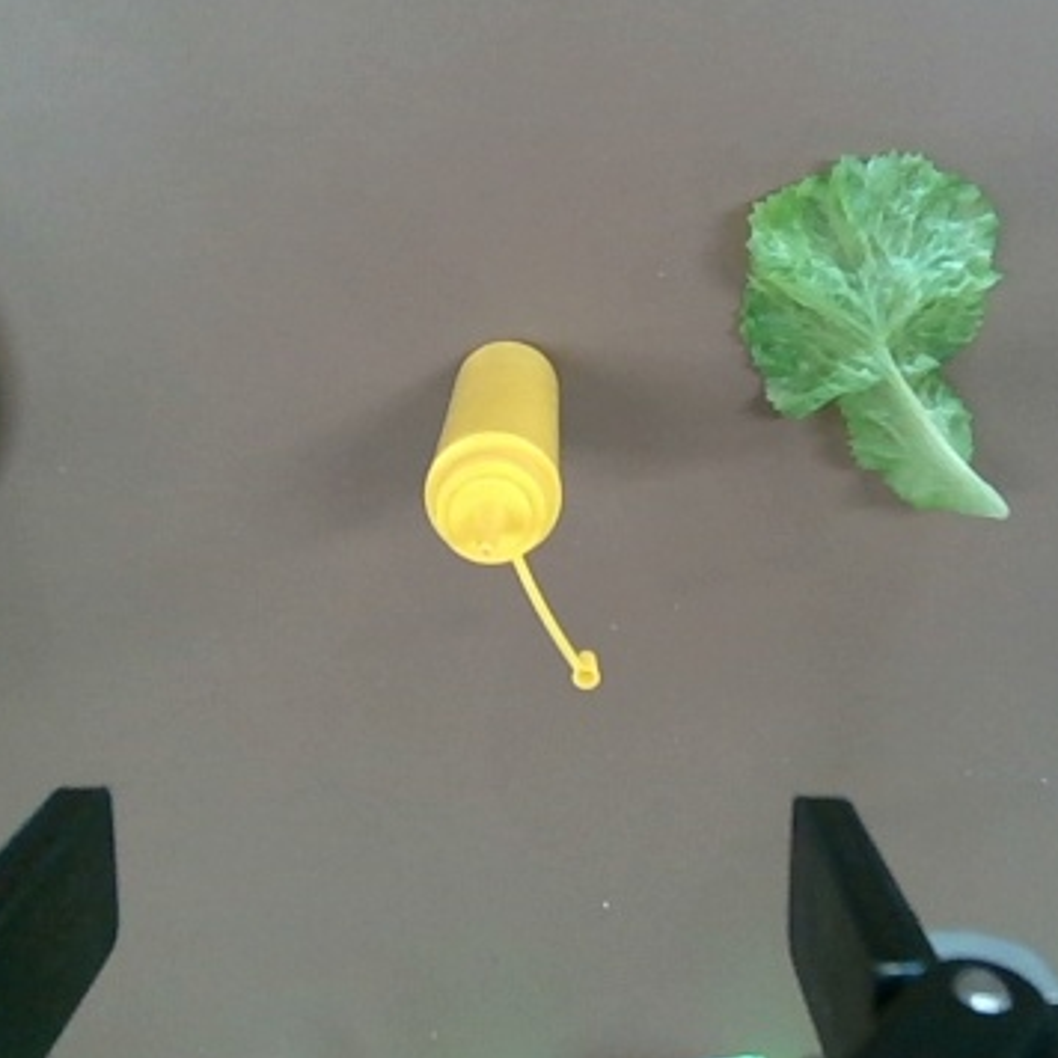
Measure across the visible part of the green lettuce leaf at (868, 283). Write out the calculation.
Physical size: about 13.8 cm
Edges: (865, 159), (875, 471)
Apparent size = sqrt((875 - 865)^2 + (471 - 159)^2) = 312 px
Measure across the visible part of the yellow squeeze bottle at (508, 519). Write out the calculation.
Physical size: about 4.0 cm
Edges: (438, 530), (556, 513)
Apparent size = sqrt((556 - 438)^2 + (530 - 513)^2) = 119 px
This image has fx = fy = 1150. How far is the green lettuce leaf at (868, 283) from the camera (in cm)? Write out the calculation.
Depth = focal length * physical size / apparent size = 1150 * 13.8 / 312 = 50.9 cm
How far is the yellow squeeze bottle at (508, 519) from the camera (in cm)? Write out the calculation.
Depth = focal length * physical size / apparent size = 1150 * 4.0 / 119 = 38.7 cm
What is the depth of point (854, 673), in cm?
57.6
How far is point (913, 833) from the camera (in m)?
0.606
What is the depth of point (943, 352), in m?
0.515
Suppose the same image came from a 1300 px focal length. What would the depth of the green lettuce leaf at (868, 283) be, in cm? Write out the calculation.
Depth = focal length * physical size / apparent size = 1300 * 13.8 / 312 = 57.5 cm
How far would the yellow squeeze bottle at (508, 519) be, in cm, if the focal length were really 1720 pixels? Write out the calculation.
Depth = focal length * physical size / apparent size = 1720 * 4.0 / 119 = 57.8 cm
